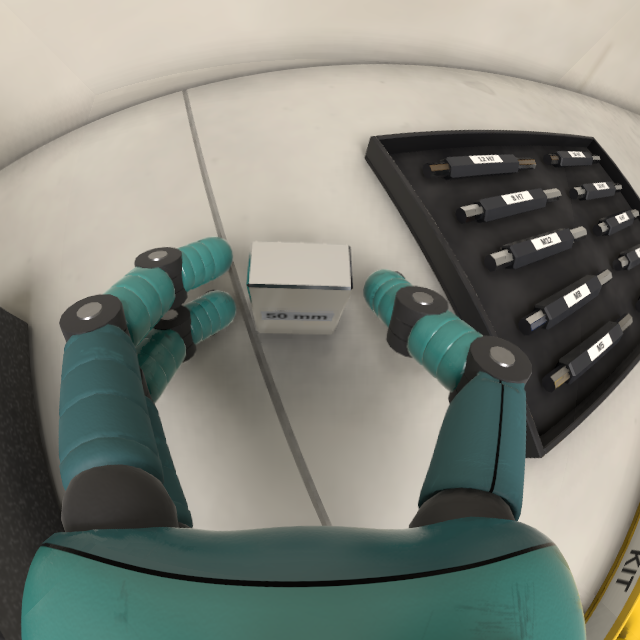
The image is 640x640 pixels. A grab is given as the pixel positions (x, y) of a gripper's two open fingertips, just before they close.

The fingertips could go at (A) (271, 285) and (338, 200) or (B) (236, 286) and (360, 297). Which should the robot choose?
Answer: B

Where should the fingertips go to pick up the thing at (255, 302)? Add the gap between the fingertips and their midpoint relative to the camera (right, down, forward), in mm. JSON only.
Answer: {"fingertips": [[204, 317], [387, 290]], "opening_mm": 79, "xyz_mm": [-9, -7, 137]}

